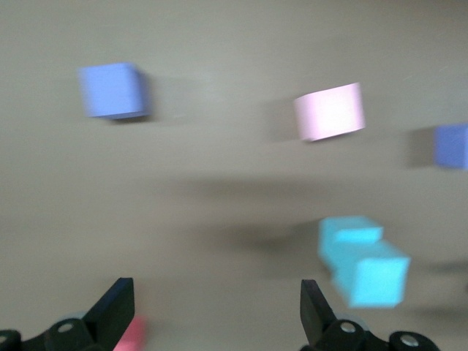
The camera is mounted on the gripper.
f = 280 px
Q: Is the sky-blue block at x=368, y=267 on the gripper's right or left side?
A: right
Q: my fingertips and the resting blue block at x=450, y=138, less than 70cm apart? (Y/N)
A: Y
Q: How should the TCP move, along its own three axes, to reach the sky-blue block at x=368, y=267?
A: 16.4cm right, 5.5cm down, 16.0cm forward
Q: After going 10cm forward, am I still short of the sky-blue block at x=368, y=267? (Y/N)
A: Y
